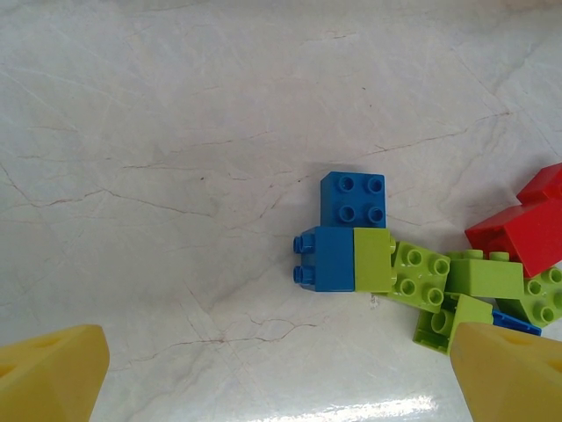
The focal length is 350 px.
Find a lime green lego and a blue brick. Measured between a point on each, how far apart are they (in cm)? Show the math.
Lime green lego: pixel (373, 243), depth: about 17.1 cm
Blue brick: pixel (352, 197), depth: about 18.6 cm
Gap across the image: about 2.5 cm
Depth gap = 18.6 - 17.1 = 1.5 cm
Straight-line distance = sqrt(gap across the image^2 + depth gap^2) = sqrt(2.5^2 + 1.5^2) = 2.9 cm
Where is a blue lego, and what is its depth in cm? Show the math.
Location: (325, 248)
Opposite edges: (324, 227), (324, 291)
Size in pixels = 291 - 227 = 64 px
Real size: about 3.1 cm
Depth = focal length * real size / size in pixels = 350 * 3.1 / 64 = 17.0 cm
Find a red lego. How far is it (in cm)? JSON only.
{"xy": [525, 230], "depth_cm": 18.7}
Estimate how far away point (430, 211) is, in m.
0.213
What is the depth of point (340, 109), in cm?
21.5
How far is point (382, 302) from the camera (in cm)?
19.9
